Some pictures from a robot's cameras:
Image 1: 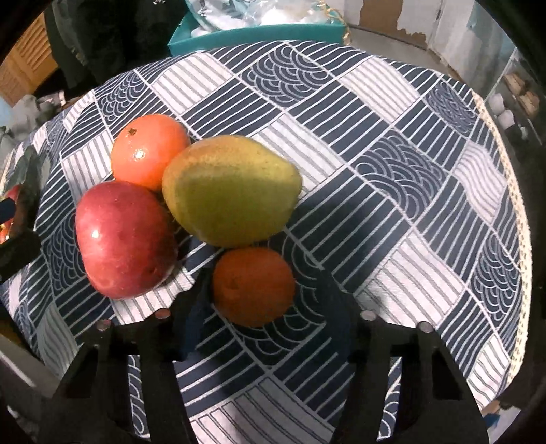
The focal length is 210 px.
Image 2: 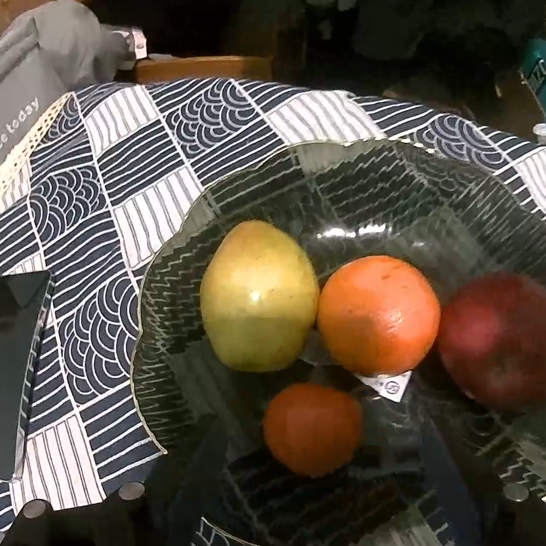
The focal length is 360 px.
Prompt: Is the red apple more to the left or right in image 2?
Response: right

